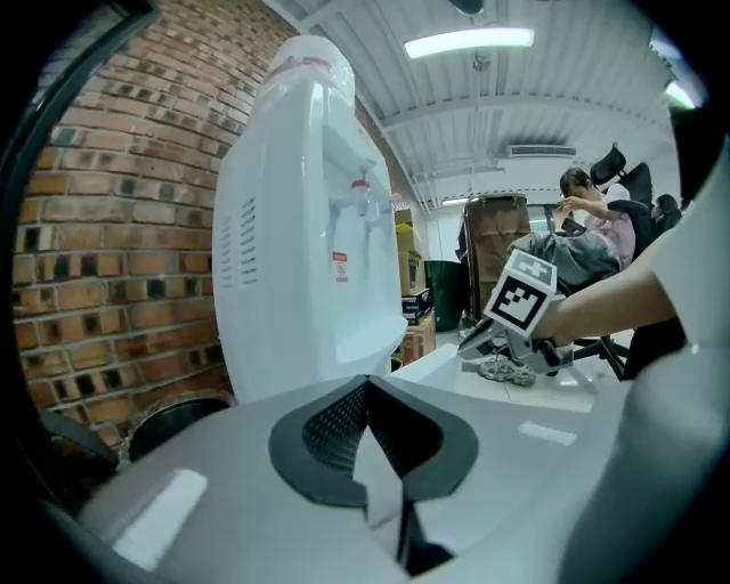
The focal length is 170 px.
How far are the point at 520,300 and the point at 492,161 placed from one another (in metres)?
4.089

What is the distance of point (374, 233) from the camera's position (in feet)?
1.117

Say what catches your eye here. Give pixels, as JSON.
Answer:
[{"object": "seated person", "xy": [592, 227]}]

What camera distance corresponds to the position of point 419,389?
3.38 inches

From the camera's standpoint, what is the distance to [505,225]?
87.6 cm

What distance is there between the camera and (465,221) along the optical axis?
1.107m

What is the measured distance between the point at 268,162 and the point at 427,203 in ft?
16.425

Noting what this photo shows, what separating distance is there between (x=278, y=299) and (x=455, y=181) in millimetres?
4642

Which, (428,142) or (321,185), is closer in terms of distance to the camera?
(321,185)

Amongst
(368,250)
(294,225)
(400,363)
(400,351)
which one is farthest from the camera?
(400,351)

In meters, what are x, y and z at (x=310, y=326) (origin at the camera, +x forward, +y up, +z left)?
(0.147, -0.031, 0.048)

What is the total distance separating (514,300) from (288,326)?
255 mm

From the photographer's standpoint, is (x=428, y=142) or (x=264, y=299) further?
(x=428, y=142)

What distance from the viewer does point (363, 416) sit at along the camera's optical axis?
3.77 inches

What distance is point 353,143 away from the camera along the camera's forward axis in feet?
0.703

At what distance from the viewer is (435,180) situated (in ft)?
10.682

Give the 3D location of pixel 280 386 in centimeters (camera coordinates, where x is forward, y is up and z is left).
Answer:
(18.2, -11.6, 10.3)

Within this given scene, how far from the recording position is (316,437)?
0.061 meters
